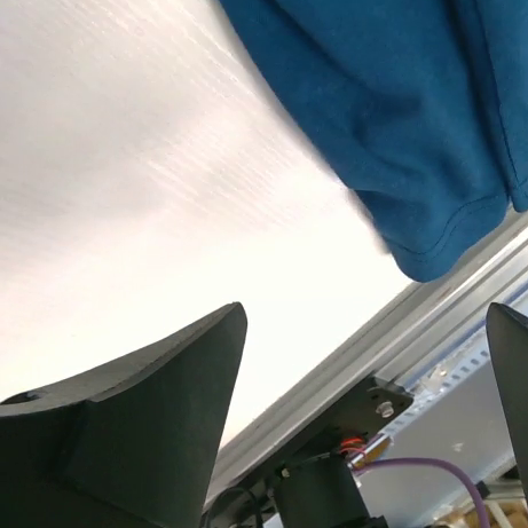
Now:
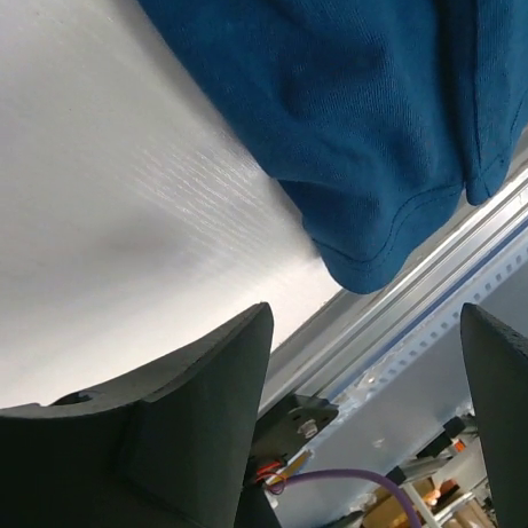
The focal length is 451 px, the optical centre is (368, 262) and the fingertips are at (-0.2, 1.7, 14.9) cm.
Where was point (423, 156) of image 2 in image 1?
[463, 172]
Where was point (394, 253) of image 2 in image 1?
[447, 249]
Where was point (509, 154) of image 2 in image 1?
out of view
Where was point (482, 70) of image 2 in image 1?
[504, 105]
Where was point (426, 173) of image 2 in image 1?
[470, 185]
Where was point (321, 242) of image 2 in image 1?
[388, 238]
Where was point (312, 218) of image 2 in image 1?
[379, 219]
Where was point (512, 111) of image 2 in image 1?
out of view
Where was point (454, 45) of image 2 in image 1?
[482, 88]
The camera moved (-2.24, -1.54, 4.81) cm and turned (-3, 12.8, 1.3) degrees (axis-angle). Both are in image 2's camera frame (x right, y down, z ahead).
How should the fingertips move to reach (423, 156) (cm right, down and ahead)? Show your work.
Same point in image 1: (463, 172)
Lens distortion: small
Without the rotation = (463, 172) rotated by (3, -12.8, -1.3) degrees = (359, 148)
Disparity in x = 359 − 423 = -64 px
Pixels from centre = 359 − 368 = -9 px
Depth = (focal length × move right − pixels from centre × move ahead) / disparity = (451 × (-2.24) − (-9) × 4.81) / (-64) = (-1010.24 − (-43.29)) / (-64) = -966.95 / (-64) = 15.1 cm
Right of the camera = (x − centre x) × depth / focal length = (423 − 368) × 15.1 / 451 = 1.8 cm
Down from the camera = (y − centre y) × depth / focal length = (156 − 262) × 15.1 / 451 = -3.5 cm
From the fingertips = (right, down, depth) − fingertips = (1.8, -3.5, 15.1) − (-0.2, 1.7, 14.9) = (2.0, -5.2, 0.2) cm
Would closing now pinch that exact spot? no
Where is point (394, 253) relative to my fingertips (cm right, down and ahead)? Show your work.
Same point in image 1: (447, 249)
Lens distortion: small
Without the rotation = (447, 249) rotated by (3, -12.8, -1.3) degrees = (345, 225)
Disparity in x = 345 − 394 = -49 px
Pixels from centre = 345 − 368 = -23 px
Depth = (focal length × move right − pixels from centre × move ahead) / disparity = (451 × (-2.24) − (-23) × 4.81) / (-49) = (-1010.24 − (-110.63)) / (-49) = -899.61 / (-49) = 18.4 cm
Right of the camera = (x − centre x) × depth / focal length = (394 − 368) × 18.4 / 451 = 1.1 cm
Down from the camera = (y − centre y) × depth / focal length = (253 − 262) × 18.4 / 451 = -0.4 cm
From the fingertips = (right, down, depth) − fingertips = (1.1, -0.4, 18.4) − (-0.2, 1.7, 14.9) = (1.3, -2.1, 3.5) cm
Would closing now pinch that exact spot? no
